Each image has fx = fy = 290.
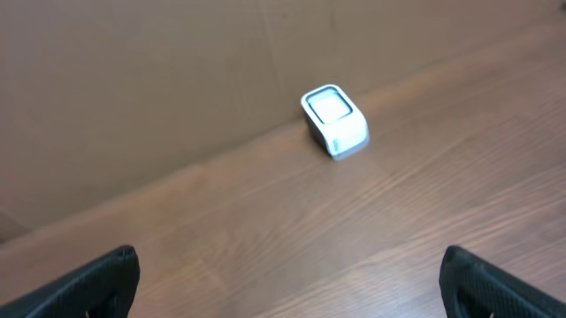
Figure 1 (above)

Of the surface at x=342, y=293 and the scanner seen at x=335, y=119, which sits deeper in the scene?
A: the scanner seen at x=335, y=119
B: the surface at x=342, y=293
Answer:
A: the scanner seen at x=335, y=119
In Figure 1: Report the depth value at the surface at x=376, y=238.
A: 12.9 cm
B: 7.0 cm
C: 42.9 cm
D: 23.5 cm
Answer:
C: 42.9 cm
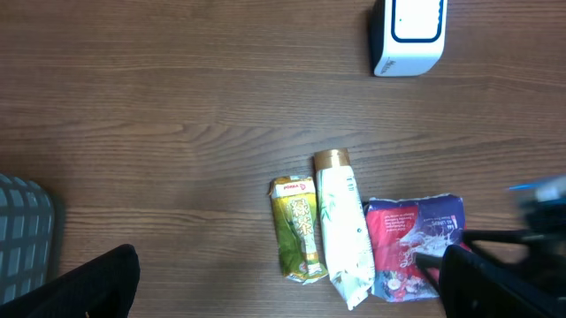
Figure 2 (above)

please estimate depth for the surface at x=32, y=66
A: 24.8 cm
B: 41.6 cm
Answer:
B: 41.6 cm
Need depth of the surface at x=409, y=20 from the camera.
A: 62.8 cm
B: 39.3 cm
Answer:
B: 39.3 cm
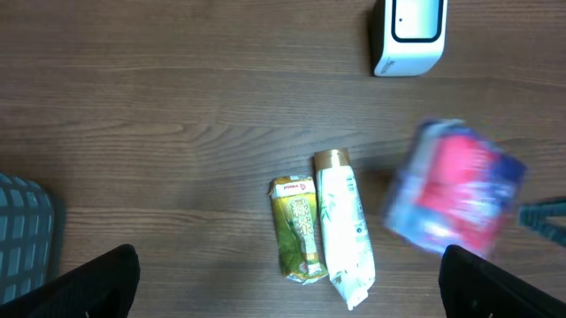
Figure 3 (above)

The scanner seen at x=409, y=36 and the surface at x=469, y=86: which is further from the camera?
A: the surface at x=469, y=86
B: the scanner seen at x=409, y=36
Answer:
A: the surface at x=469, y=86
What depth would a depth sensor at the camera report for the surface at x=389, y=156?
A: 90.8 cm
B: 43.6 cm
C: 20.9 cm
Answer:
B: 43.6 cm
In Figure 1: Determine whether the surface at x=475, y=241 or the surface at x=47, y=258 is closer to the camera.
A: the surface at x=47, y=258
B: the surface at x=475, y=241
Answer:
B: the surface at x=475, y=241
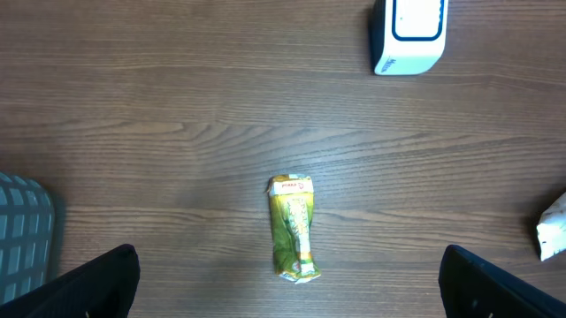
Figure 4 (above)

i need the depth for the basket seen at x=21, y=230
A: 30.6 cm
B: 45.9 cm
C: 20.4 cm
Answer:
A: 30.6 cm
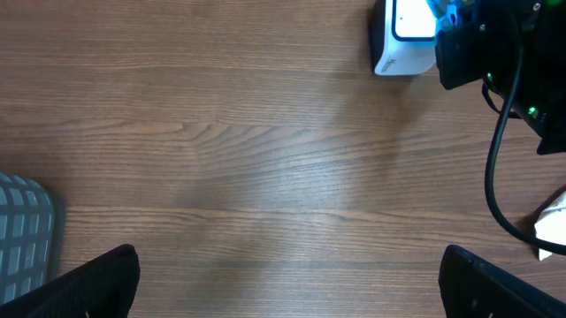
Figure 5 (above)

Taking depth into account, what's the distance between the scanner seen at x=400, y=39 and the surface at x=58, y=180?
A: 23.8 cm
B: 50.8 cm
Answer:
B: 50.8 cm
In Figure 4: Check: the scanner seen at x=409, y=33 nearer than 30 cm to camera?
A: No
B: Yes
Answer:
A: No
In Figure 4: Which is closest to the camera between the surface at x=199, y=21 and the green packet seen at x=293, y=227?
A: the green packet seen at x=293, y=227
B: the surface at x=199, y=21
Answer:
A: the green packet seen at x=293, y=227
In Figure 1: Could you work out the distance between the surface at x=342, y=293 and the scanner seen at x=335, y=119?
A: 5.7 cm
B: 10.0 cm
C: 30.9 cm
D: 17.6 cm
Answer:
C: 30.9 cm
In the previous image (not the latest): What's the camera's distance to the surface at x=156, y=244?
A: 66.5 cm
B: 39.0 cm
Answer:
B: 39.0 cm
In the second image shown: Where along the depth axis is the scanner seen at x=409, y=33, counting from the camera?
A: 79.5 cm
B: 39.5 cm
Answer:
B: 39.5 cm
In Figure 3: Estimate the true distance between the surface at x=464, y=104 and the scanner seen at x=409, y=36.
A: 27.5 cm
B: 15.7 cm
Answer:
B: 15.7 cm
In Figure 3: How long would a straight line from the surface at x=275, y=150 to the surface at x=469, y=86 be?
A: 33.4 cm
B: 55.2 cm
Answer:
A: 33.4 cm
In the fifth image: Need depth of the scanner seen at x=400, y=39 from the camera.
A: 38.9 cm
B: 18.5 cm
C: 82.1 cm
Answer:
A: 38.9 cm
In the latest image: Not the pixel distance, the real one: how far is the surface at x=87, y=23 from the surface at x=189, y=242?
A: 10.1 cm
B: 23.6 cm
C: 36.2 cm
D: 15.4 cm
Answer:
C: 36.2 cm
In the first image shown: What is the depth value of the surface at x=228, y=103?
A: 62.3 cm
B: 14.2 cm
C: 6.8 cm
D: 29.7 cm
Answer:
A: 62.3 cm
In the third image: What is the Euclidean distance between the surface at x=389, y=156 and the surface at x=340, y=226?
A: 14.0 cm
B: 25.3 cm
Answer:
A: 14.0 cm
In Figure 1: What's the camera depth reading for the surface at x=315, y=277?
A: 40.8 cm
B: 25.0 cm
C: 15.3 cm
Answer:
A: 40.8 cm
